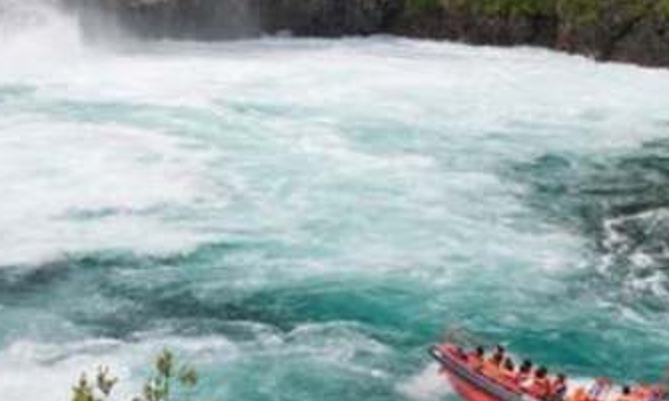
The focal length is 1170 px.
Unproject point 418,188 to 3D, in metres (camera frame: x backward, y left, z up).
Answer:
(-30.13, -2.12, 0.30)

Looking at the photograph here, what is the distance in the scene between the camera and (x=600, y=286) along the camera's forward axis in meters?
24.0

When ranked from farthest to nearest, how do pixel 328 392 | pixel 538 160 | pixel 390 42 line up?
pixel 390 42 > pixel 538 160 > pixel 328 392

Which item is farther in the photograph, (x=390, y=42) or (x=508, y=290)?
(x=390, y=42)

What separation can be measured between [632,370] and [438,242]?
22.6ft

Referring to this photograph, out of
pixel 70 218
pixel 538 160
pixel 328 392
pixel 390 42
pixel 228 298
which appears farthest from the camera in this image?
pixel 390 42

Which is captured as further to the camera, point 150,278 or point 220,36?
point 220,36

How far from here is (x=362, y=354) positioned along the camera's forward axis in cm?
2080

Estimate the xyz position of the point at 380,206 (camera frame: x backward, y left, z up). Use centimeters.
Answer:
(-2879, -111, -15)

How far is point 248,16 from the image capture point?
53.2m

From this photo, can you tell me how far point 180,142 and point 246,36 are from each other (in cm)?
2047

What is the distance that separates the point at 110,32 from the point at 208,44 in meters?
4.58

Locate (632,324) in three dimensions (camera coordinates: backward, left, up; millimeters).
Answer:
(-22211, -5522, -2308)

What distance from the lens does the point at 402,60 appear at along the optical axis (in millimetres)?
47661

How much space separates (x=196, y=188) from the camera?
29738 millimetres

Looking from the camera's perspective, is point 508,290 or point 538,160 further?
point 538,160

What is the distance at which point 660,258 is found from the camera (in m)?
25.5

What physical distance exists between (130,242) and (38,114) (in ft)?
44.3

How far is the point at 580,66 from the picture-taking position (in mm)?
45712

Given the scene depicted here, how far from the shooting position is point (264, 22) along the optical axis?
53560mm

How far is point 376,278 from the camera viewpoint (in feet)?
79.5

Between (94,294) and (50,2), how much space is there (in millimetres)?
32013

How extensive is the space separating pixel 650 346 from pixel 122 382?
935cm
